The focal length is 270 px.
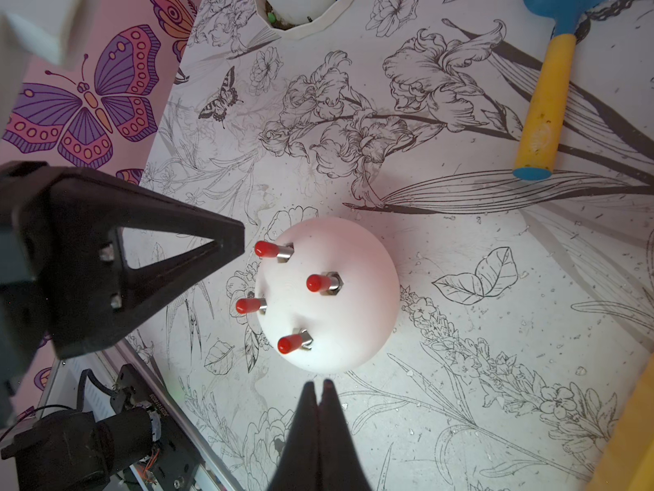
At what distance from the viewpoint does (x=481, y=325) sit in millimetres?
238

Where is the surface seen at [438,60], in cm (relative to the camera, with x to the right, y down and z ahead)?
(10.9, -17.1, 27.4)

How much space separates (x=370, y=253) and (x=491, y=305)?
120 millimetres

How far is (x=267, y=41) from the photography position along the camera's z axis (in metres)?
0.376

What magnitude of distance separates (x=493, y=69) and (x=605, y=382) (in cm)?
24.7

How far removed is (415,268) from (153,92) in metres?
0.558

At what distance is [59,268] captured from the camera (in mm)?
95

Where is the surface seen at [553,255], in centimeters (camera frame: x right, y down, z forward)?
(17.6, 0.7, 22.2)

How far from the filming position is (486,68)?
255 millimetres

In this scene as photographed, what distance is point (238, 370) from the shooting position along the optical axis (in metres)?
0.343

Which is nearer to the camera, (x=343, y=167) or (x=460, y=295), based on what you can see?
(x=460, y=295)

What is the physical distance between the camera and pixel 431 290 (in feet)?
0.843

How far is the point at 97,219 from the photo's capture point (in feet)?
0.323

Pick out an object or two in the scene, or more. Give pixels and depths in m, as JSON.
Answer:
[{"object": "white dome", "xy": [347, 305], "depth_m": 0.179}]

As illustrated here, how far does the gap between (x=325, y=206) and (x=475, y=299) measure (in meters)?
0.169

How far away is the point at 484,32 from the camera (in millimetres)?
259

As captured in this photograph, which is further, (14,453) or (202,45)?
(202,45)

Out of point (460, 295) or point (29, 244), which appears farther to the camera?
point (460, 295)
